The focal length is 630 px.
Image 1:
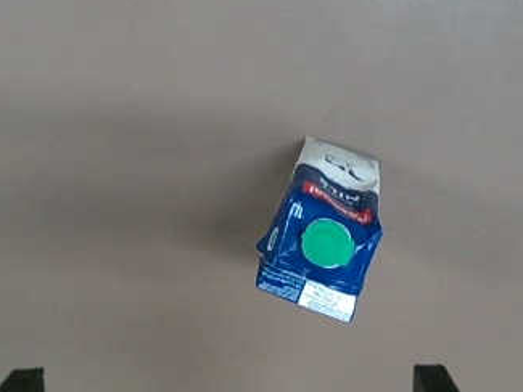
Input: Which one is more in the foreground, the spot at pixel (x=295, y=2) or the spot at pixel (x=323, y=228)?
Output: the spot at pixel (x=323, y=228)
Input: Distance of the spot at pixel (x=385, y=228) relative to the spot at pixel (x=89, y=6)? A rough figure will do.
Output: 37 centimetres
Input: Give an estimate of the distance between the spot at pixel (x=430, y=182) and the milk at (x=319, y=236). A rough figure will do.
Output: 23 centimetres
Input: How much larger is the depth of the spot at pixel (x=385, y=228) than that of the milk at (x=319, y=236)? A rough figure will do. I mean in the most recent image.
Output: 20 centimetres
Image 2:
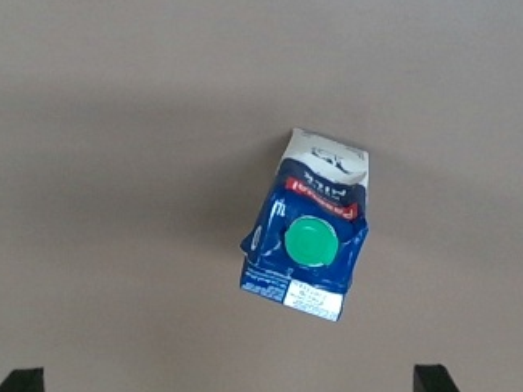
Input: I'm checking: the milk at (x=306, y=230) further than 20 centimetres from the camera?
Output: yes
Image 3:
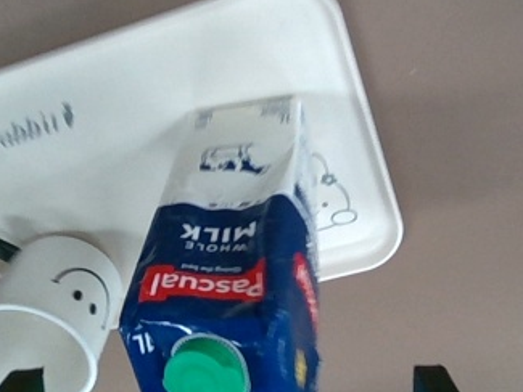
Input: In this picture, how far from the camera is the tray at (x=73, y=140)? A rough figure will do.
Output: 43 centimetres
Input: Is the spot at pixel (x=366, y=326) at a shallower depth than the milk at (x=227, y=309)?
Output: no
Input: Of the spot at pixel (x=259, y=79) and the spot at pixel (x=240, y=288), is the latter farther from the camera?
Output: no
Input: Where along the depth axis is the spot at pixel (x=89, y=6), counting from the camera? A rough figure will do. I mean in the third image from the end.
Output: 60 centimetres
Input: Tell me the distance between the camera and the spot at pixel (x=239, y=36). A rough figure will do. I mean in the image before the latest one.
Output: 58 centimetres
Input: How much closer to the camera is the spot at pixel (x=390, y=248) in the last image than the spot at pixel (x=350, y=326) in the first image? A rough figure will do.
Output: 21 centimetres
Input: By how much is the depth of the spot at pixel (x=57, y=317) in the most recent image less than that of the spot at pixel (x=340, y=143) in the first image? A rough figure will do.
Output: 21 centimetres
